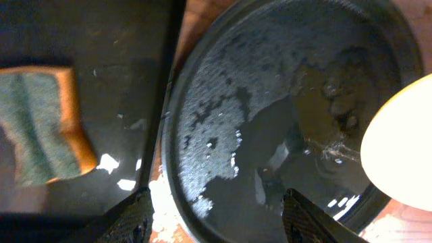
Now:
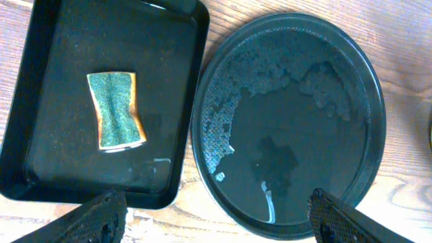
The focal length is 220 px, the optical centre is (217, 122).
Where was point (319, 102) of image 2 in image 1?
[343, 108]
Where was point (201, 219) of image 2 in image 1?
out of view
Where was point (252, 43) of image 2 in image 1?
[259, 19]
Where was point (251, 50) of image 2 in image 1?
[257, 30]
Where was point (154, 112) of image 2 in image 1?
[107, 124]
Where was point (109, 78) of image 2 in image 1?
[18, 81]
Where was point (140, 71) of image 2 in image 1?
[80, 61]
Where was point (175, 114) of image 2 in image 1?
[140, 126]
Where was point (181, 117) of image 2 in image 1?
[148, 130]
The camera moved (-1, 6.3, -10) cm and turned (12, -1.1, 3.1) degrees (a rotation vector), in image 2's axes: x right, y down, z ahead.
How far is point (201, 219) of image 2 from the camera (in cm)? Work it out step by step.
Match in image 1: out of view, so can't triangulate
Depth by eye ≈ 32.3 cm
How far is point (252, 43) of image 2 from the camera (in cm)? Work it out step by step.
Match in image 1: (259, 19)
Lens distortion: small
With the camera's turn undone = (259, 19) rotated by (-12, 1.1, -3.1) degrees = (256, 69)
Shift in y = 69 - 43 = 26 px
Pixels from centre = 69 - 122 = -53 px
Depth = (focal length × move down - pixels from centre × move ahead) / shift = (220 × 6.3 - (-53) × (-10)) / 26 = (1386 - 530) / 26 = 856 / 26 = 32.9 cm
